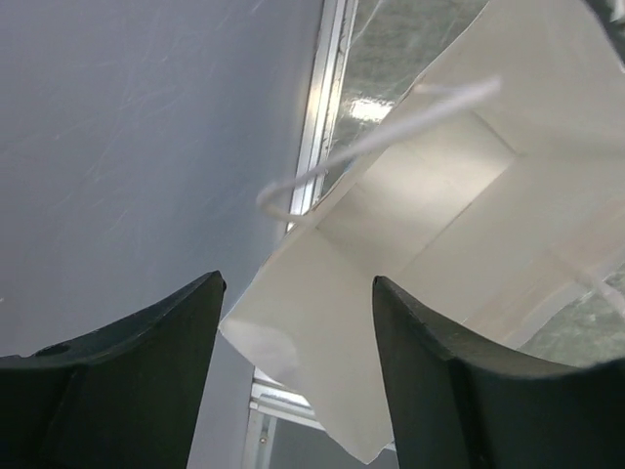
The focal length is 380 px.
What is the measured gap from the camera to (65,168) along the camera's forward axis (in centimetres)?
13.3

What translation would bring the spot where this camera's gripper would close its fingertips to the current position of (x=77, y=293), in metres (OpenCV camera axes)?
(-0.088, 0.005, 0.003)

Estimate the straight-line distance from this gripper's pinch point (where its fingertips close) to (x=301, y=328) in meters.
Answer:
0.06

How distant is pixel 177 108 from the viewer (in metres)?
0.19

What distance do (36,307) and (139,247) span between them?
0.187 feet

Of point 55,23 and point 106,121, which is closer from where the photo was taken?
point 55,23

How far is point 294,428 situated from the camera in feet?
1.69

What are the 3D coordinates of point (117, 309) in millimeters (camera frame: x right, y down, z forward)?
(-92, 34, 180)

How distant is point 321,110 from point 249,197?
6.46 inches

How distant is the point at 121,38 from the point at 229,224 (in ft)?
0.55

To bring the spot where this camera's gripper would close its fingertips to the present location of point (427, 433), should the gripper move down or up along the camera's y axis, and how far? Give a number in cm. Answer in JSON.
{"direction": "down", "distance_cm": 2.3}

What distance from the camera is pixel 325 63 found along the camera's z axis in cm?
42.2

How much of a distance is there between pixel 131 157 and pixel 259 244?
23.3cm

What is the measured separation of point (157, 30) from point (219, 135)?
0.280ft

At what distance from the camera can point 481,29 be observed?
15.7cm

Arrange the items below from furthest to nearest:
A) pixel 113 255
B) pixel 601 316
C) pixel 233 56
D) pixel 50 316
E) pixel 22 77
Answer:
1. pixel 601 316
2. pixel 233 56
3. pixel 113 255
4. pixel 50 316
5. pixel 22 77

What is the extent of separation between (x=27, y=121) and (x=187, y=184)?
4.21 inches

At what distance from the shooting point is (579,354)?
426 mm

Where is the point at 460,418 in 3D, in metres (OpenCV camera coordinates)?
(0.025, 0.030, 0.062)

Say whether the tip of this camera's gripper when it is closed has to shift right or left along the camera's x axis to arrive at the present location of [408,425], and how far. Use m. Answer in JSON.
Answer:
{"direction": "right", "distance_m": 0.030}

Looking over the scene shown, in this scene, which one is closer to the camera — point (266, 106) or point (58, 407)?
point (58, 407)

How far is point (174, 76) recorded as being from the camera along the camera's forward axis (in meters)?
0.18

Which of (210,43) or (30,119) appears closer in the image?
(30,119)

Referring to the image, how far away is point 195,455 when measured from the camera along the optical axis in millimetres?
335

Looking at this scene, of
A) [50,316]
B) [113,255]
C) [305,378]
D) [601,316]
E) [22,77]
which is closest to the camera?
[22,77]

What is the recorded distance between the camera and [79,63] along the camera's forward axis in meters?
0.13

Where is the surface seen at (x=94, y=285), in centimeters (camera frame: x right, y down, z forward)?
(-9.2, 2.1, 16.1)
